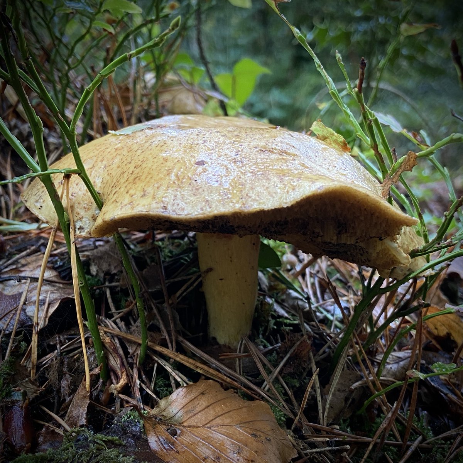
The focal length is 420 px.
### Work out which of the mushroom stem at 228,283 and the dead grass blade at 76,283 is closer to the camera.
Of the mushroom stem at 228,283 and the dead grass blade at 76,283, the shallower in depth is the dead grass blade.

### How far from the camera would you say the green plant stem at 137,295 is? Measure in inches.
The estimated depth of the green plant stem at 137,295 from the camera is 5 inches.

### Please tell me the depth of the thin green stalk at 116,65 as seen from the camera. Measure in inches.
In this image, the depth of the thin green stalk at 116,65 is roughly 4 inches.

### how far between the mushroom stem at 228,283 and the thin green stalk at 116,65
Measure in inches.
The actual distance between the mushroom stem at 228,283 and the thin green stalk at 116,65 is close to 3 inches.

